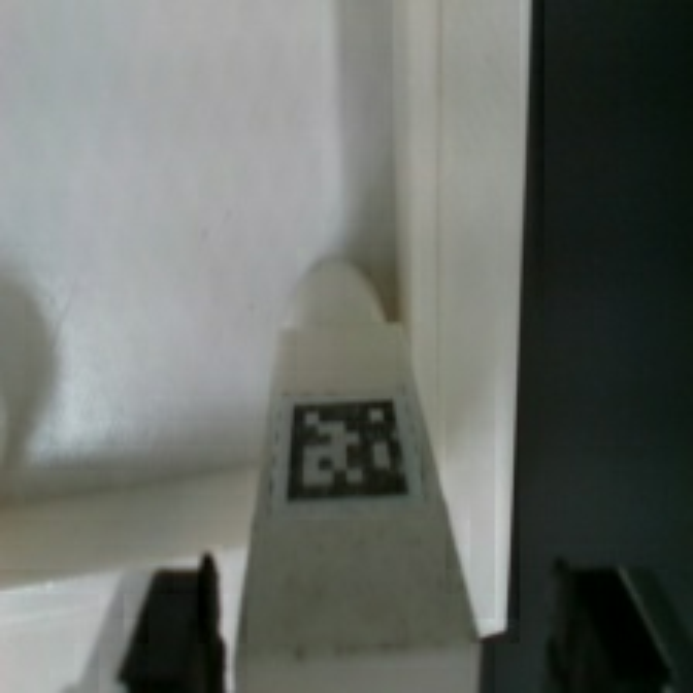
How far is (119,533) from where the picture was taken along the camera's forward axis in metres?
0.137

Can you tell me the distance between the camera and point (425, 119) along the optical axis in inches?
4.35

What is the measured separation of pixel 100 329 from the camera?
0.141m

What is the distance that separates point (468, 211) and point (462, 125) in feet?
0.038

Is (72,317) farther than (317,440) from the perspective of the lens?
Yes

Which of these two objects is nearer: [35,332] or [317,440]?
[317,440]

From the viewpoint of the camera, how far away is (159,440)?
14.9 cm

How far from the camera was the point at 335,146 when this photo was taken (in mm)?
136

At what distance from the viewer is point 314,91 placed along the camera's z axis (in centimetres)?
13.2

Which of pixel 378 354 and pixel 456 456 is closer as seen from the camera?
pixel 378 354

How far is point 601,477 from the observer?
0.167 metres

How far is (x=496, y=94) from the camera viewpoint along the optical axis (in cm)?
11.1

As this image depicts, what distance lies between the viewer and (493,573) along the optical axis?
138 millimetres

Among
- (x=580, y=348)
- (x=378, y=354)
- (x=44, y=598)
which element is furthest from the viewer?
(x=580, y=348)

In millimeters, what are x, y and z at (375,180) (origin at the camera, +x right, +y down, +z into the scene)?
(7, -26, 138)

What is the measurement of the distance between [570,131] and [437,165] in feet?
0.177

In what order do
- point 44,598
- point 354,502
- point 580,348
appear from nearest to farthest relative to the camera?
1. point 354,502
2. point 44,598
3. point 580,348

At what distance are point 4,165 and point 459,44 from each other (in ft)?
0.389

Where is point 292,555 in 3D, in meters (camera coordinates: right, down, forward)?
(-0.009, 0.018, 0.074)

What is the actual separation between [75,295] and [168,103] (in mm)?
41

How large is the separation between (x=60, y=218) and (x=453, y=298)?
106 mm

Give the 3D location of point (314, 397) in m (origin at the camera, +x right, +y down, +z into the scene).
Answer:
(-0.008, 0.006, 0.099)

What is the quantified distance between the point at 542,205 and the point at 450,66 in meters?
0.053
